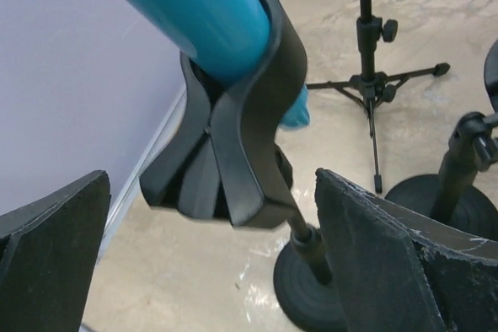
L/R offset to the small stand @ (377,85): Right: 7.6 in.
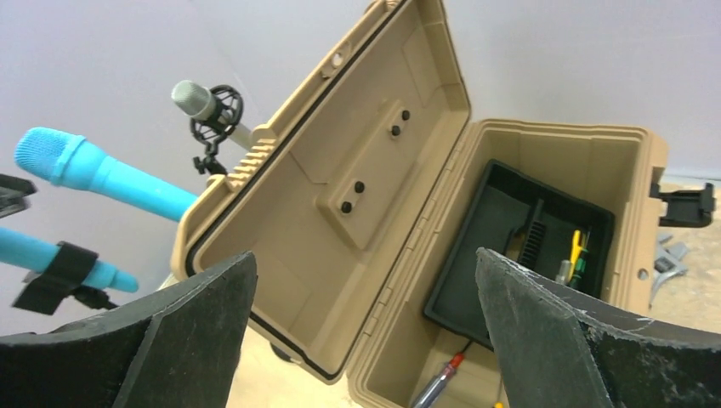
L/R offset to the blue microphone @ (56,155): Left: 10.2 in.
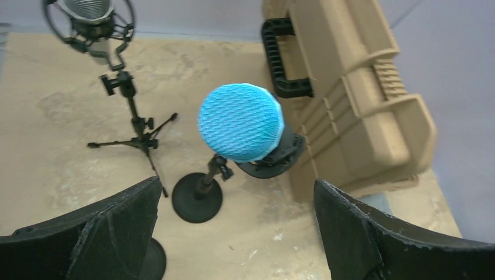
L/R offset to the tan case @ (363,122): Right: 4.9 in.
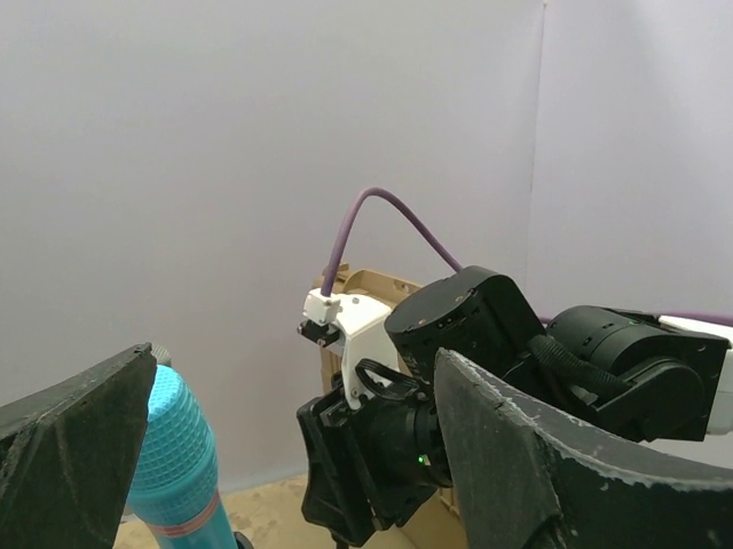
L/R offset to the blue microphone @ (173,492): Left: 2.0 in.
